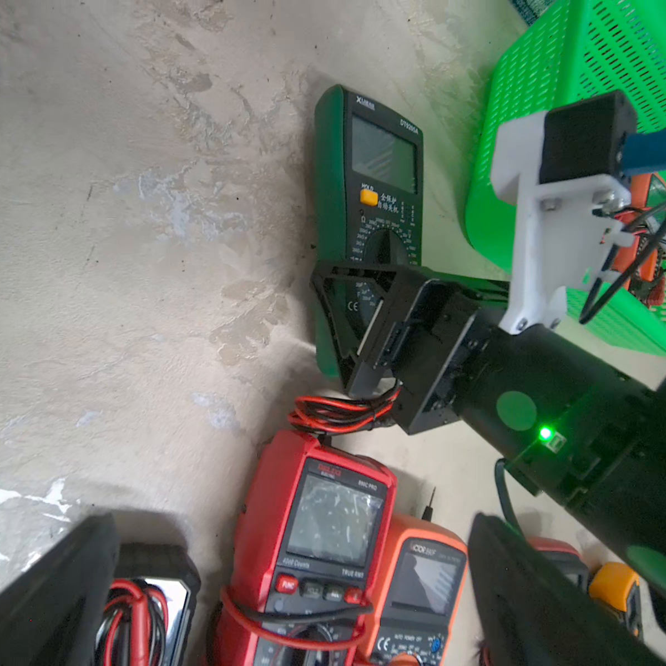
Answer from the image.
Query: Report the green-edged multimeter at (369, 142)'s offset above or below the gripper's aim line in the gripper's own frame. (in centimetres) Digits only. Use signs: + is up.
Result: 7.7
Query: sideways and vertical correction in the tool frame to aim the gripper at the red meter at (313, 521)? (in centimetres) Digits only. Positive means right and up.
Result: (1.0, -9.3)
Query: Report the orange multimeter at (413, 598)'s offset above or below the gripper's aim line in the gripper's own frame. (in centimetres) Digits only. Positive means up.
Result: -16.9
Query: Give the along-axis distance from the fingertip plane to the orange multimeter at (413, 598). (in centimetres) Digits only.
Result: 7.7
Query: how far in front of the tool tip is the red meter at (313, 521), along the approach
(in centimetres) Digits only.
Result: 7.3
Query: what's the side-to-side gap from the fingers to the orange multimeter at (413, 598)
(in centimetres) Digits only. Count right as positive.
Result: 7.7
